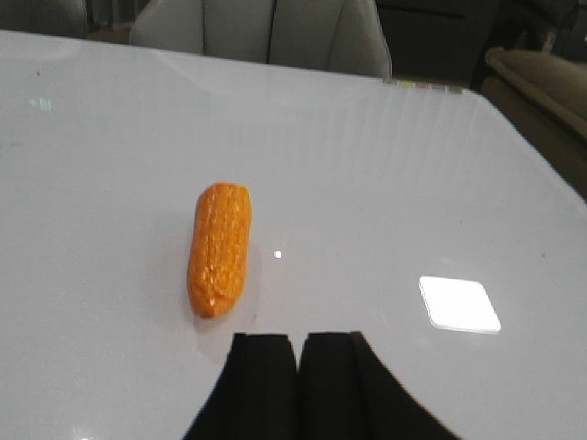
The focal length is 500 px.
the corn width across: 1.6 inches
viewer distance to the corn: 13.7 inches
